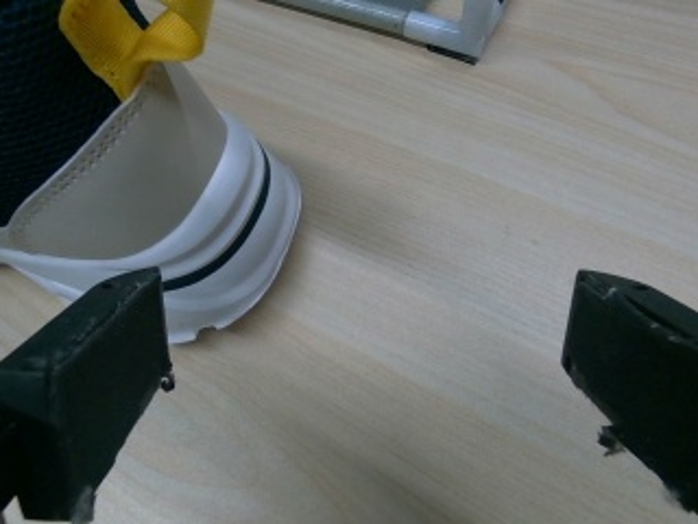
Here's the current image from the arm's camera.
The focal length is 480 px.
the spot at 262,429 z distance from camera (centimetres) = 14.4
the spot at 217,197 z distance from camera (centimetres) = 13.0
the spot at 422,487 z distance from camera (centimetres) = 13.6
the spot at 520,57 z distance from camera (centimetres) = 21.0
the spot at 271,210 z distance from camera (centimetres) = 15.0
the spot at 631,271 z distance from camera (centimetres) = 16.3
